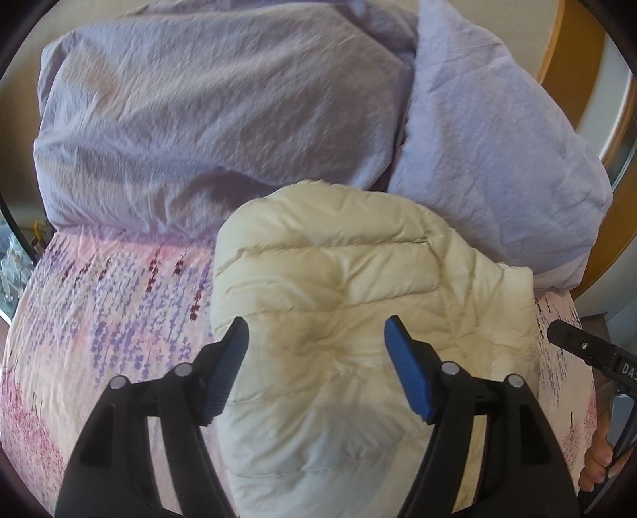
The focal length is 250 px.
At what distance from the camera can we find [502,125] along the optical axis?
0.177 meters

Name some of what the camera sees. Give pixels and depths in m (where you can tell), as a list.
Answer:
- cream quilted puffer jacket [358, 303]: 0.161 m
- floral bed [100, 311]

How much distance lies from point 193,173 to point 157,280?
0.437ft

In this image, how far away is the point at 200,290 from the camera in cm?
25.4

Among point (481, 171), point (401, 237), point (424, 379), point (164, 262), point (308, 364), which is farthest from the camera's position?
point (164, 262)

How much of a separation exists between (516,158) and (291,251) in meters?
0.271

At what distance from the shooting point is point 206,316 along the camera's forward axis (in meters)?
0.238

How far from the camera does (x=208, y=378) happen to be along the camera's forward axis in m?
0.069

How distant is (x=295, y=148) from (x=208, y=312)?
192 mm

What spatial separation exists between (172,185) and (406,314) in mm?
262

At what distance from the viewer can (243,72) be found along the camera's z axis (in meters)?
0.158

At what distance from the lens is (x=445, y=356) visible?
0.480 feet

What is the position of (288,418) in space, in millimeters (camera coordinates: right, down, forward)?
(-16, 88, 114)

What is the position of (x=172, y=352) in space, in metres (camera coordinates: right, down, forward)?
(-0.148, 0.094, 0.205)

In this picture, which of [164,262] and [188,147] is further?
[164,262]

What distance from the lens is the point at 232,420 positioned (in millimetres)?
117

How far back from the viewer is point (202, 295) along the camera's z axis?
0.251 m

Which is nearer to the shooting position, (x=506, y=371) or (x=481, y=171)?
(x=506, y=371)
